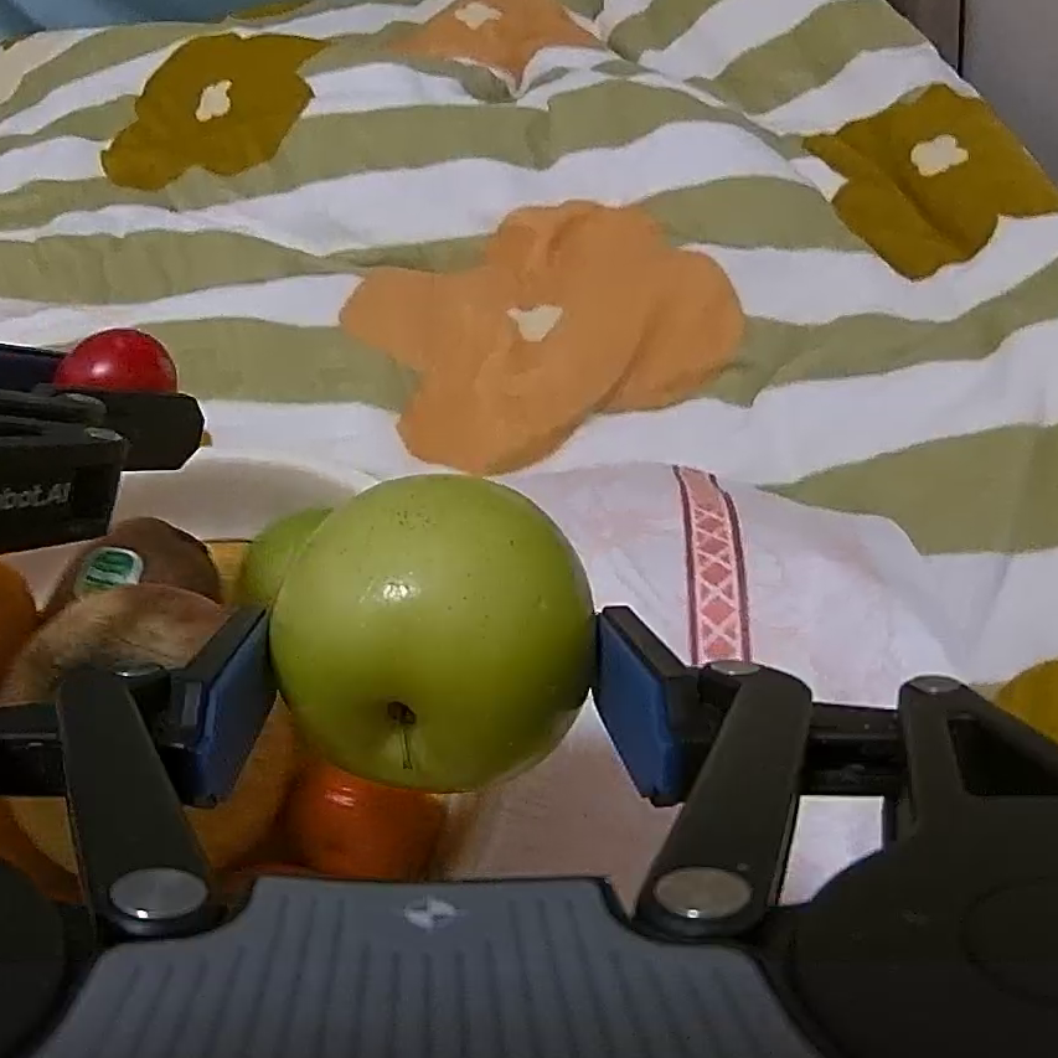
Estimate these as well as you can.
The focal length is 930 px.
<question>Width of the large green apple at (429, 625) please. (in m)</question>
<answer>0.046 m wide.</answer>
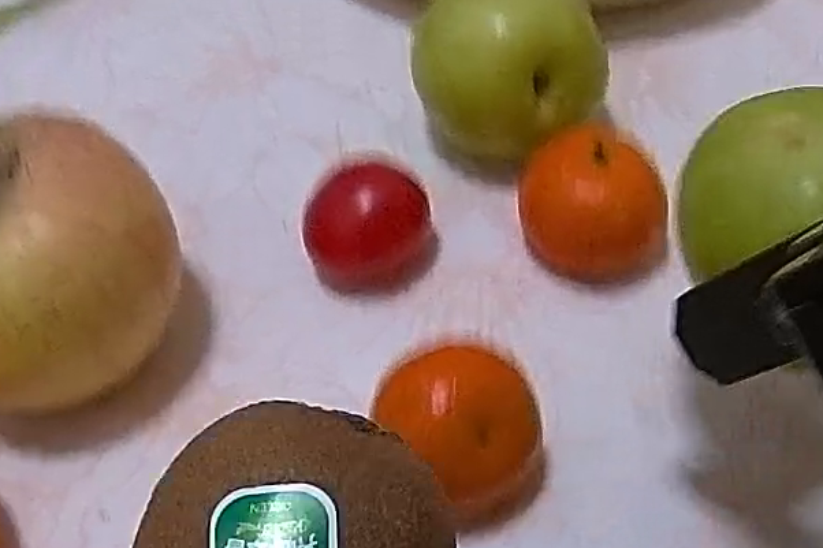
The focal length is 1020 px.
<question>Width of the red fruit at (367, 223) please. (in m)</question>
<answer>0.033 m wide.</answer>
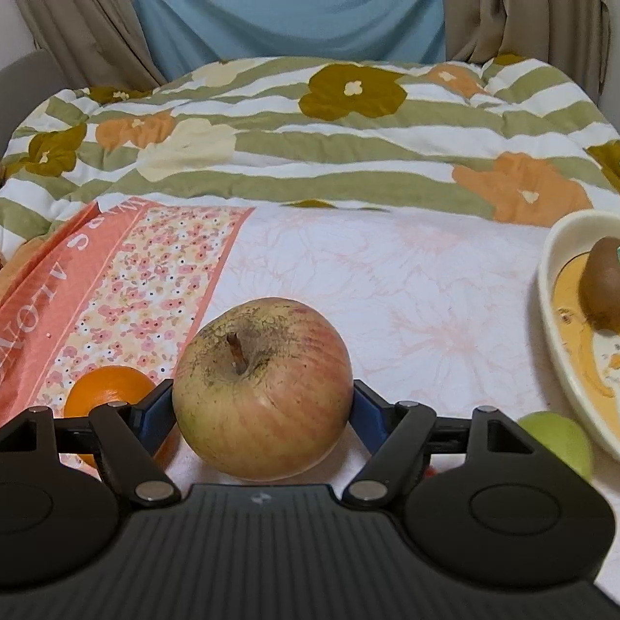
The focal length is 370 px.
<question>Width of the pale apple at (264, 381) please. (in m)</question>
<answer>0.060 m wide.</answer>
